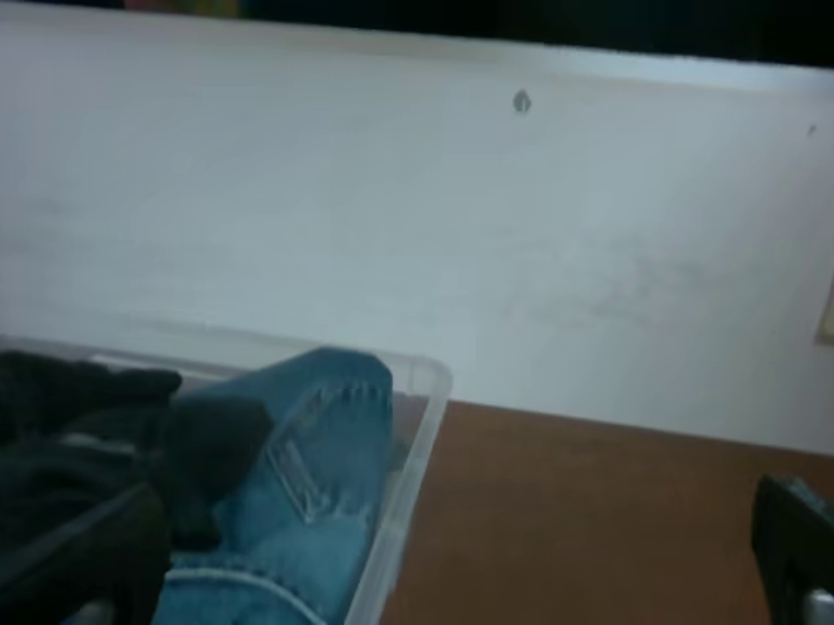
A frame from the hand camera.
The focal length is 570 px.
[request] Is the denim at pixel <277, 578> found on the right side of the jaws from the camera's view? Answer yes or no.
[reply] No
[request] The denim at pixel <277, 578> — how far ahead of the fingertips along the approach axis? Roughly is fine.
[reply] Approx. 0.07 m
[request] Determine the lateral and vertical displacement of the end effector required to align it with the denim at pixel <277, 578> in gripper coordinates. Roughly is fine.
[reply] 0.06 m left, then 0.09 m down
